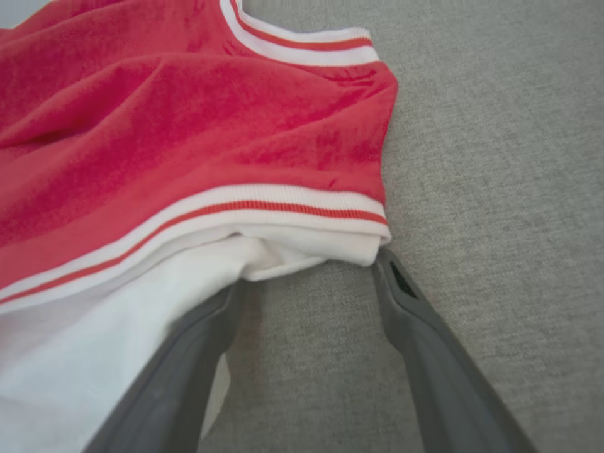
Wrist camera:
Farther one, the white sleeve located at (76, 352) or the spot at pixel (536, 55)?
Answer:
spot at pixel (536, 55)
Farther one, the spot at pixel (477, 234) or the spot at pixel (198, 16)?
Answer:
spot at pixel (198, 16)
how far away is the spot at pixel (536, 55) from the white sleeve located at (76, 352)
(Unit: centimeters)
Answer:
21
